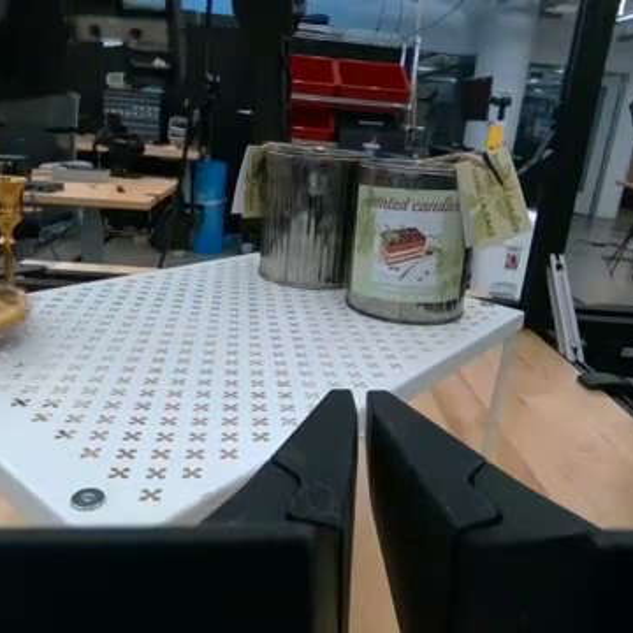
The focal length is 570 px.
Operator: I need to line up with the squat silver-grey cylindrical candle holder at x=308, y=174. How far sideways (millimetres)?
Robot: 13 millimetres left
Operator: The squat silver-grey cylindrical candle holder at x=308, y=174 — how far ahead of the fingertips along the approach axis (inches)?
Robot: 11.1 inches
